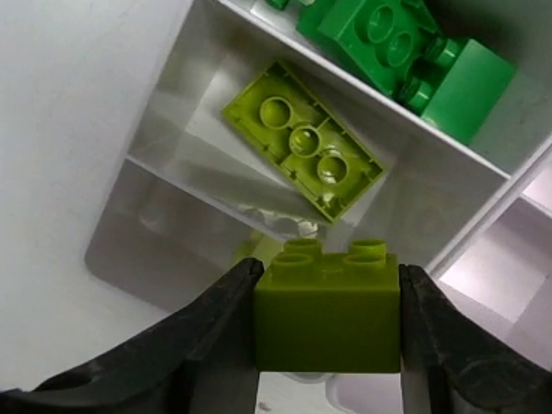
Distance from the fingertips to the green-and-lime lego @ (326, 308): 0.9 inches.
